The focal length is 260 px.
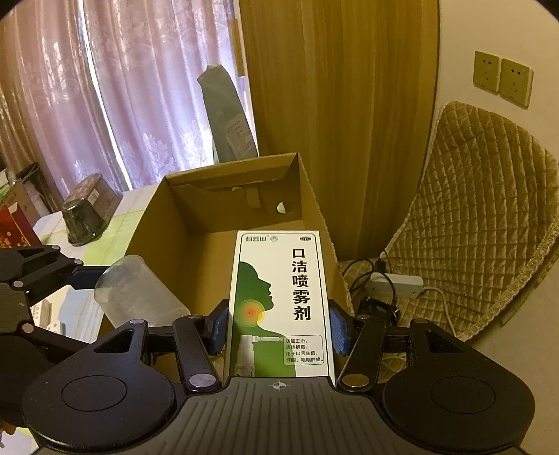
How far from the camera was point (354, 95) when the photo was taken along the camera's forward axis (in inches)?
21.31

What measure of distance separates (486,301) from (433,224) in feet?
0.855

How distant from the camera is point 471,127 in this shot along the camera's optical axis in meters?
0.408

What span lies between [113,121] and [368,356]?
162.4 cm

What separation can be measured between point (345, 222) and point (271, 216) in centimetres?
44.2

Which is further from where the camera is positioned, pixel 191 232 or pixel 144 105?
pixel 144 105

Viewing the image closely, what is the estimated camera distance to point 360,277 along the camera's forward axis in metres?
0.694

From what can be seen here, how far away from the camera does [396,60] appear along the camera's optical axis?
0.479 m

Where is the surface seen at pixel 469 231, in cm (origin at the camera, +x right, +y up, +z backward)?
(41.8, 2.4, -46.5)

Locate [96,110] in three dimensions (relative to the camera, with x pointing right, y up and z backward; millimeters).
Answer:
(-1031, 740, -1062)

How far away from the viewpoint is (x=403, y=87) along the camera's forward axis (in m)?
0.531

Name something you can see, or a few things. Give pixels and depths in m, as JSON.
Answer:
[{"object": "green-and-white spray medicine box", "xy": [280, 301], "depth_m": 0.126}, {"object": "white power strip", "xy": [398, 284], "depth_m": 0.646}]

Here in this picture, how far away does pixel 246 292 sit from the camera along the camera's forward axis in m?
0.129

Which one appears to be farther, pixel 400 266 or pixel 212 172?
pixel 400 266

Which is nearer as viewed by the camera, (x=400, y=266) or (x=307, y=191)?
(x=307, y=191)

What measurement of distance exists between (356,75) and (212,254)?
20.12 inches

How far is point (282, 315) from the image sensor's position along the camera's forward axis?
0.122 metres

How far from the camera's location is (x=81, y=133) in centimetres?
112.2
